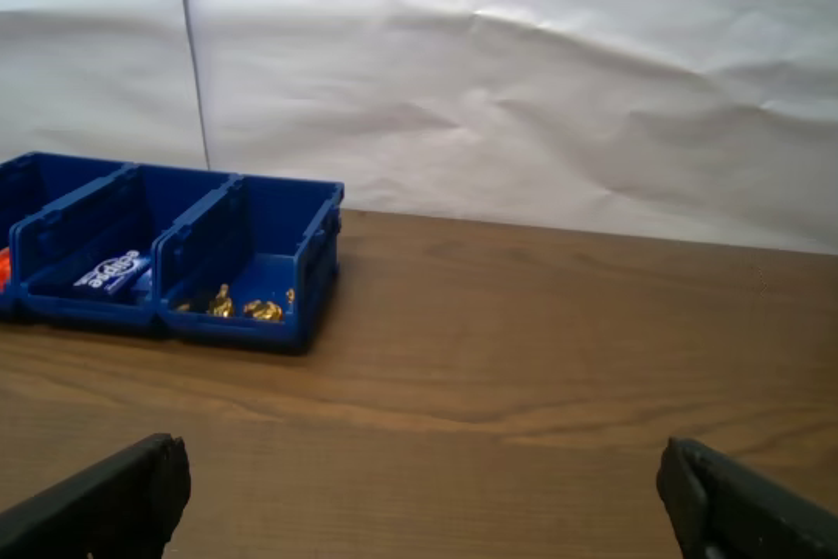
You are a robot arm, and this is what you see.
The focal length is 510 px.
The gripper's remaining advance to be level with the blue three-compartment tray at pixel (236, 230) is 33.6 cm.
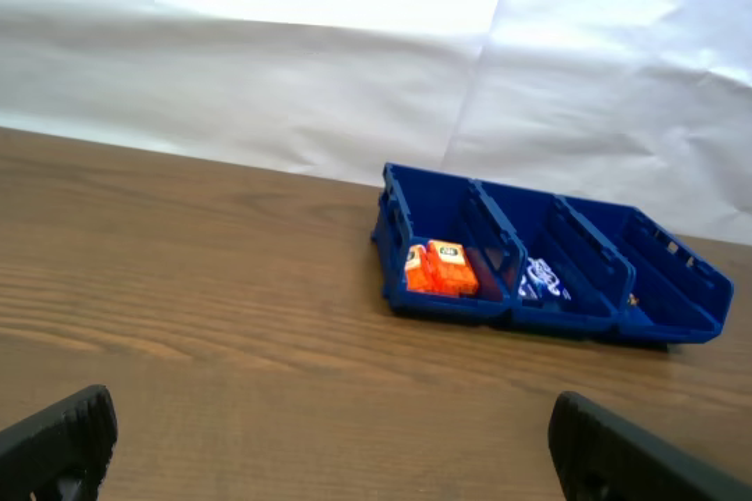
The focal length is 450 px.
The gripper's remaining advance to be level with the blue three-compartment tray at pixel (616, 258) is 29.3 cm.
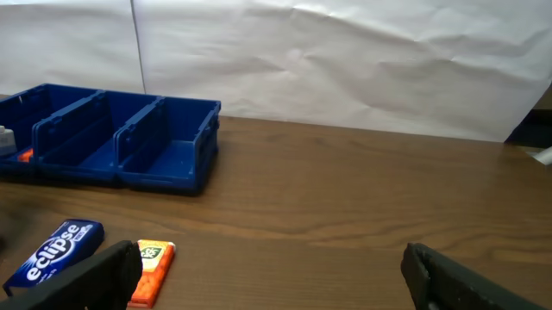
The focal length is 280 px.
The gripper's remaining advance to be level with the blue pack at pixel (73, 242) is 11.6 cm.
